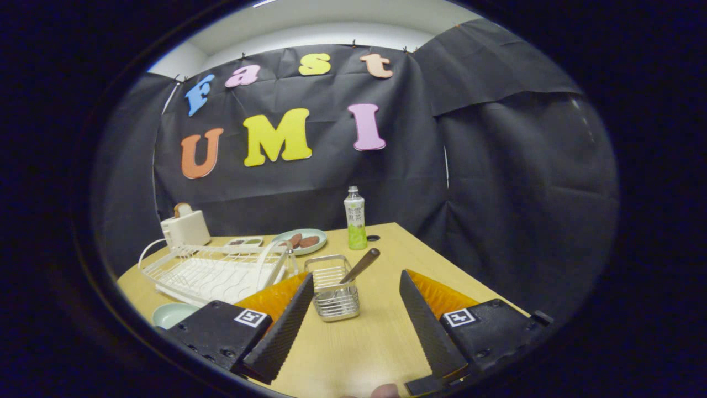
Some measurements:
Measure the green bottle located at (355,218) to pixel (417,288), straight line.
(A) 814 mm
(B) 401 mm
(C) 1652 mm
(B) 401 mm

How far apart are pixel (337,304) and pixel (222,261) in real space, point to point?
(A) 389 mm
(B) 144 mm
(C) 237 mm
(A) 389 mm

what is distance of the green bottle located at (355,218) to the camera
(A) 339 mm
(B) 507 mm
(B) 507 mm

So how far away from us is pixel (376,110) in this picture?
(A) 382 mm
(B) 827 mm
(B) 827 mm

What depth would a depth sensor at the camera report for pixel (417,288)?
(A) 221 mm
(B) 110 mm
(B) 110 mm

